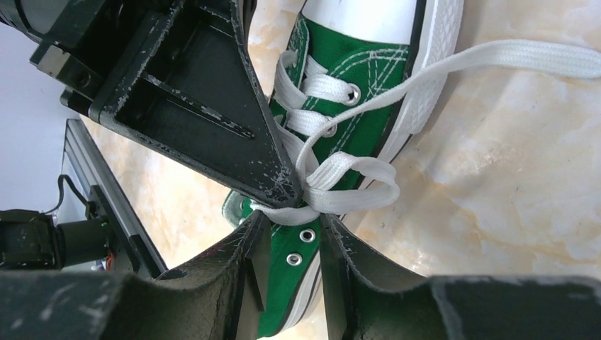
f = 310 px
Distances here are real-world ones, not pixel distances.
Please compute the straight-line distance between the spot at (244,104) and the spot at (451,69). Reply in plain English.
Answer: My estimate is 94 mm.
Please compute the straight-line distance between the spot at (333,115) and the spot at (215,39). Reply in plain English.
Answer: My estimate is 62 mm.
Please compute the straight-line distance between the spot at (459,63) and the spot at (66,122). Reply in plain English.
Answer: My estimate is 743 mm.
distance camera the spot at (333,115)
Reply in plain English.
Answer: Roughly 137 mm.
